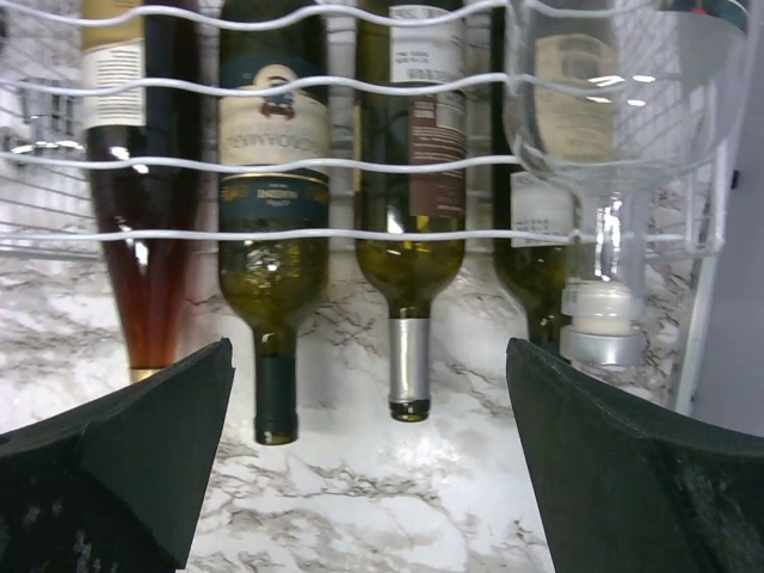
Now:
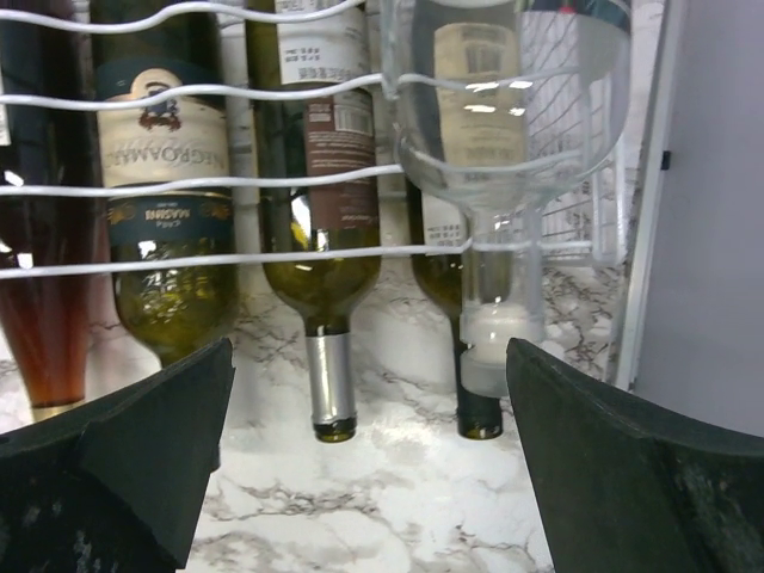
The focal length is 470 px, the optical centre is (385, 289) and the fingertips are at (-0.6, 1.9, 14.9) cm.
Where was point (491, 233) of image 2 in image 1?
[598, 215]
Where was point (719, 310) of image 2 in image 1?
out of view
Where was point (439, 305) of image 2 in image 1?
[517, 296]
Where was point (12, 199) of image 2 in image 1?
[138, 173]
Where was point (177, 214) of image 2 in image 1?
[286, 194]
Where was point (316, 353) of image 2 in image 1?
[398, 335]
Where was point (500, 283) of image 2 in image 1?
[604, 261]
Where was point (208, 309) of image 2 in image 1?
[300, 288]
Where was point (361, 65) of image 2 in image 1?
[461, 70]
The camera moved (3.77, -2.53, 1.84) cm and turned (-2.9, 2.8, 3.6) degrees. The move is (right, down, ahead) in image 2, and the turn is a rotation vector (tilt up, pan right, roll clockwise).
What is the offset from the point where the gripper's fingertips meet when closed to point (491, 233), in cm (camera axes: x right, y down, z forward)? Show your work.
In image 1: (598, 215)
Lens distortion: small
With the camera's turn undone = (598, 215) rotated by (2.9, -2.8, -3.6) degrees = (567, 180)
Parallax in x = 567 − 491 = 76 px
Pixels from centre = 567 − 385 = 182 px
Depth = (focal length × move right − pixels from centre × move ahead) ÷ parallax = (470 × 3.77 − 182 × 1.84) ÷ 76 = (1771.9 − 334.88) ÷ 76 = 1437.02 ÷ 76 = 18.9 cm
Right of the camera = (x − centre x) × depth ÷ focal length = (491 − 385) × 18.9 ÷ 470 = 4.3 cm
Down from the camera = (y − centre y) × depth ÷ focal length = (233 − 289) × 18.9 ÷ 470 = -2.3 cm
From the fingertips = (right, down, depth) − fingertips = (4.3, -2.3, 18.9) − (-0.6, 1.9, 14.9) = (4.9, -4.2, 4.0) cm
Between the fingers? no
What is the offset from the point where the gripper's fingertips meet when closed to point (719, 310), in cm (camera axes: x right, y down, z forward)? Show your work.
In image 1: out of view, so can't triangulate
Depth ≈ 29.1 cm
Right of the camera ≈ 21.0 cm
Down from the camera ≈ 1.3 cm
From the fingertips = (right, down, depth) − fingertips = (21.0, 1.3, 29.1) − (-0.6, 1.9, 14.9) = (21.6, -0.6, 14.2) cm
Between the fingers? no
